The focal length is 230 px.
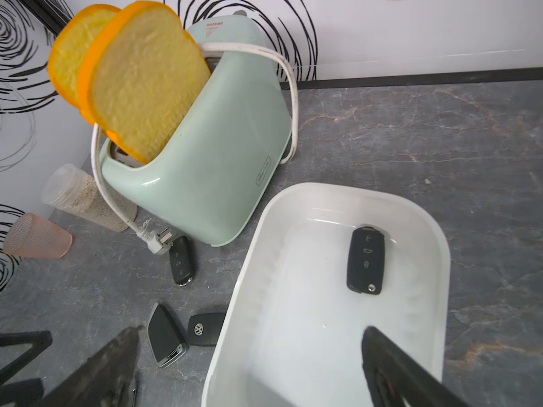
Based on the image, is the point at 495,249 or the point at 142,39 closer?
the point at 142,39

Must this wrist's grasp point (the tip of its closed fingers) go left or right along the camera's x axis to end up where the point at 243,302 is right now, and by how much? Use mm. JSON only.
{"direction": "left", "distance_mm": 22}

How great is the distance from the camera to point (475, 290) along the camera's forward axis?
23.1cm

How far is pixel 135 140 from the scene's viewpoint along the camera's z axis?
18.2 centimetres

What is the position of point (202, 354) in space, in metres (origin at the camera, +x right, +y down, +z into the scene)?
(-0.087, 0.174, 0.276)

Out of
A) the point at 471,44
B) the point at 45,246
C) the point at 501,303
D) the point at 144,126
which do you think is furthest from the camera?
the point at 45,246

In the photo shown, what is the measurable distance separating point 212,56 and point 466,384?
356 millimetres

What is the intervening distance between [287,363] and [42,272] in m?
0.520

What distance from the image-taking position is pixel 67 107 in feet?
1.783

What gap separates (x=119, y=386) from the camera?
0.248 feet

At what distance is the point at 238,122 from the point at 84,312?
393 millimetres

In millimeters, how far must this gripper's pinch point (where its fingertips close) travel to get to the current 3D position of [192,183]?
156

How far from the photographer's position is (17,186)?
485 mm

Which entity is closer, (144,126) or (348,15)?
(144,126)

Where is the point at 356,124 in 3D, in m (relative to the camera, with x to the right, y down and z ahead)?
(0.122, -0.107, 0.343)

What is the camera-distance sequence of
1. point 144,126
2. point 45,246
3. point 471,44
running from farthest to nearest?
point 45,246
point 471,44
point 144,126

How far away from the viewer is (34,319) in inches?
14.94

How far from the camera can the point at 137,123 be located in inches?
6.96

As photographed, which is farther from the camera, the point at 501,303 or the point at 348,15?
the point at 348,15

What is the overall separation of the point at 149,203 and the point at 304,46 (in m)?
0.357

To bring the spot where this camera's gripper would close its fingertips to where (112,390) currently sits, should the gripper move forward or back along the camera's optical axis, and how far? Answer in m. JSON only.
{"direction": "back", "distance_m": 0.022}

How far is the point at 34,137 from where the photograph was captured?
0.497 meters

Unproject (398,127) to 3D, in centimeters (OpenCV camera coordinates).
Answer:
(16.7, -9.5, 32.2)

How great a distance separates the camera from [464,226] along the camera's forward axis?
0.255 metres

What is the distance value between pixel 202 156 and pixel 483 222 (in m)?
0.288

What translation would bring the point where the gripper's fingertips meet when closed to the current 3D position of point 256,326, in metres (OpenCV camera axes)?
(-0.010, 0.081, 0.167)

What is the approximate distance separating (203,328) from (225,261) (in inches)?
3.25
